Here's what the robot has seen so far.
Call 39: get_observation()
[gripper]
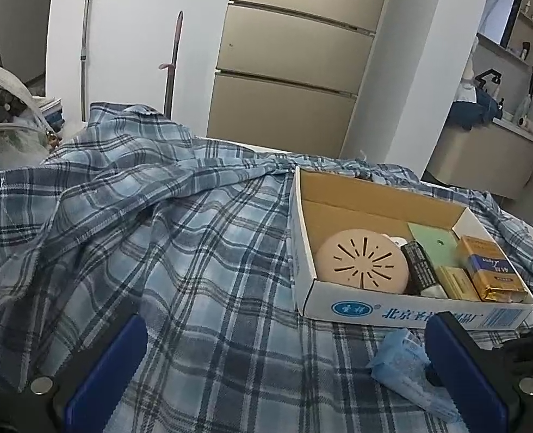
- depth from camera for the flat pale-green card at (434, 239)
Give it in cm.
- around 36.7 centimeters
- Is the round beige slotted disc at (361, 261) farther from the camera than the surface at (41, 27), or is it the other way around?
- the surface at (41, 27)
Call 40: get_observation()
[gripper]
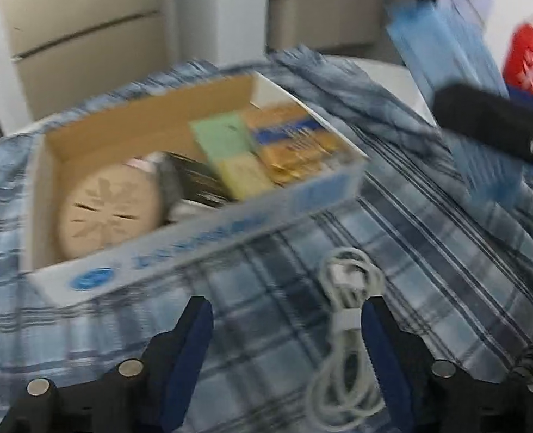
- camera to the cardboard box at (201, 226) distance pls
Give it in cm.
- around 19.4 centimeters
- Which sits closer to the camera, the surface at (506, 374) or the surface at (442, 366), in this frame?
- the surface at (442, 366)
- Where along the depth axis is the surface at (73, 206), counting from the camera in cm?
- around 21.6 centimeters
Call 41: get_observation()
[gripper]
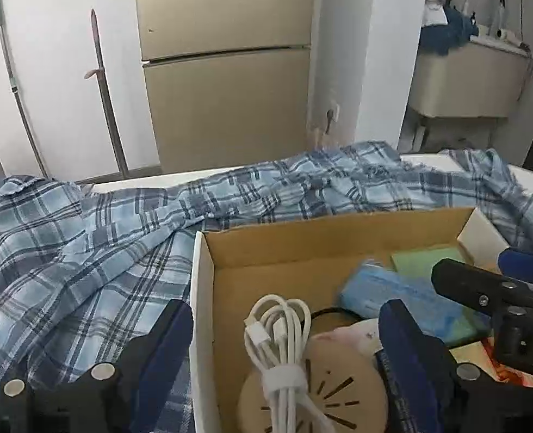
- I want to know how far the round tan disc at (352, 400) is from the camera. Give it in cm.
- around 15.1 centimeters
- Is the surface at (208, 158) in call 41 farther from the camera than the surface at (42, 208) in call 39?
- yes
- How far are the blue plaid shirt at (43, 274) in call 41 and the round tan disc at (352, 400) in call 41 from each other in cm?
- around 25.0 centimeters
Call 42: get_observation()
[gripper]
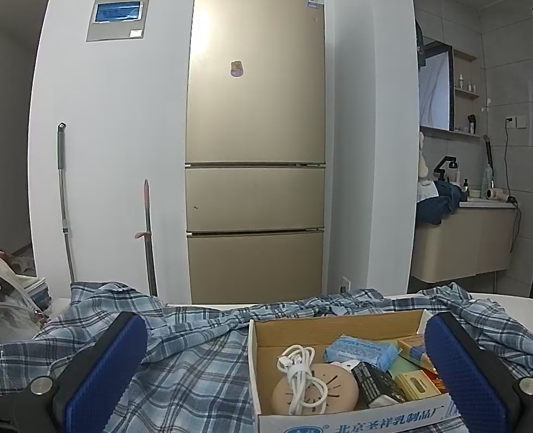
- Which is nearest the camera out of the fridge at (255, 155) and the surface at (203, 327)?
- the surface at (203, 327)
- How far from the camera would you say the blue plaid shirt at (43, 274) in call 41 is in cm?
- around 23.2 centimeters
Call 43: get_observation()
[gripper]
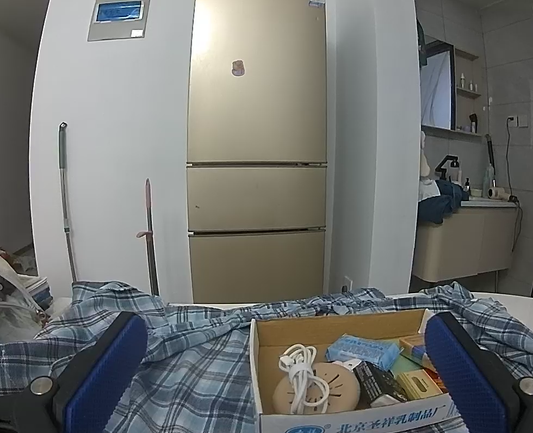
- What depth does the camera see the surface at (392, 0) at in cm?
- around 127.1 centimeters
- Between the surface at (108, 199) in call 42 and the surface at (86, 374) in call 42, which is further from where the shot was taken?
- the surface at (108, 199) in call 42
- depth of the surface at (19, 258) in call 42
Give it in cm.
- around 261.6 centimeters
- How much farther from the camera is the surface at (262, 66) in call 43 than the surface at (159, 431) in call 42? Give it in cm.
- 90.8 centimeters
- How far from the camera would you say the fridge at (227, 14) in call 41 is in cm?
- around 83.6 centimeters
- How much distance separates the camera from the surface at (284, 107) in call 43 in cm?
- around 119.2 centimeters
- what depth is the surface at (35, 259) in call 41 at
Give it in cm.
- around 24.5 centimeters
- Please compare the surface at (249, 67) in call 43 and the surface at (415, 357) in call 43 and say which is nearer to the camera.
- the surface at (415, 357) in call 43
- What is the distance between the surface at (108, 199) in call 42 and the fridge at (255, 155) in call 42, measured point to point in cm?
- around 87.5 centimeters
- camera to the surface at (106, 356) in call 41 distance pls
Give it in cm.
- around 19.5 centimeters
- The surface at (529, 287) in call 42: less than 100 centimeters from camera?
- no
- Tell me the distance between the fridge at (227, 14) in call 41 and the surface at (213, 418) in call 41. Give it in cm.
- around 97.6 centimeters
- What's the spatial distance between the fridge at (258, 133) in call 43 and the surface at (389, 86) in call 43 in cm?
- around 65.6 centimeters
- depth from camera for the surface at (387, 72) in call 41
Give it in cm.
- around 116.2 centimeters
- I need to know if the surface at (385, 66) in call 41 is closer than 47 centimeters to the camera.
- no
